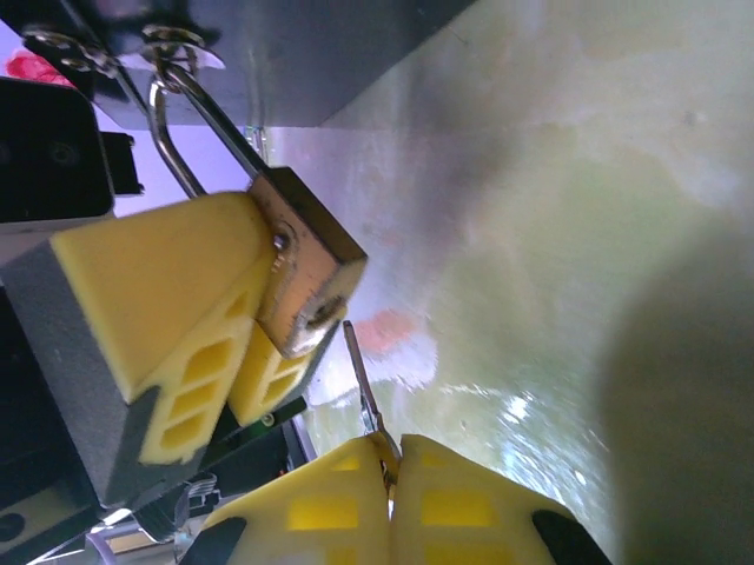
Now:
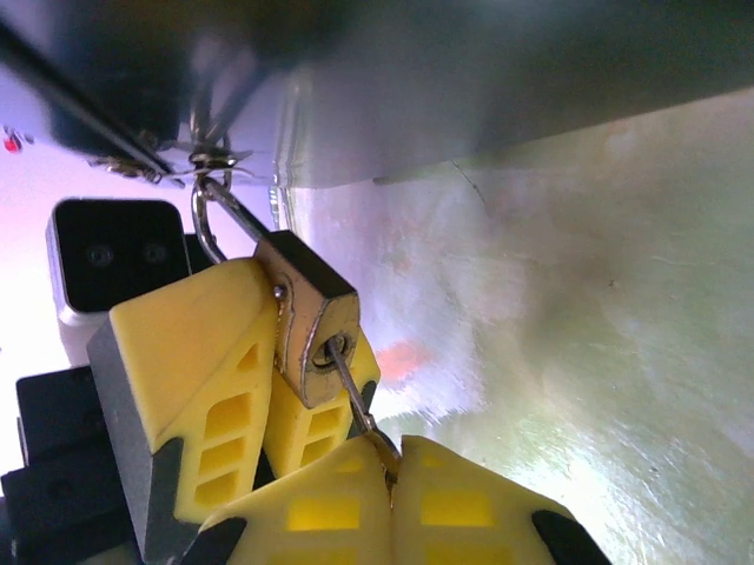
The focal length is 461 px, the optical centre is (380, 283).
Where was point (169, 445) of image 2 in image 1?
moved
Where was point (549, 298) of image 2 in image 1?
[573, 178]
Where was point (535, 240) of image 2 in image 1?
[555, 93]
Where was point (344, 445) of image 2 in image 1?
moved
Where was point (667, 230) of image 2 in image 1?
out of view
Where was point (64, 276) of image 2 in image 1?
out of view
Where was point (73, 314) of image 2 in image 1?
out of view
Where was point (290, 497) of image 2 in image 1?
on the gripper
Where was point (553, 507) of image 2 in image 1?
on the gripper
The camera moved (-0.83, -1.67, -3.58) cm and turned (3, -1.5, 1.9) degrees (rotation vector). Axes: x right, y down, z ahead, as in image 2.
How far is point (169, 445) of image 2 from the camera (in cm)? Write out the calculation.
Match in image 1: it moved, so can't triangulate
Estimated depth ≈ 8.9 cm
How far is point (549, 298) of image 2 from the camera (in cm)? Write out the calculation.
Match in image 1: (573, 178)
Lens distortion: small
Without the rotation = (573, 178) rotated by (-3, 1.5, -1.9) degrees = (582, 196)
Disparity in y = 196 − 298 = -102 px
Pixels from centre = 196 − 283 = -87 px
Depth = (focal length × move down − pixels from centre × move ahead) ÷ disparity = (461 × (-1.67) − (-87) × (-3.58)) ÷ (-102) = (-769.87 − 311.46) ÷ (-102) = -1081.33 ÷ (-102) = 10.6 cm
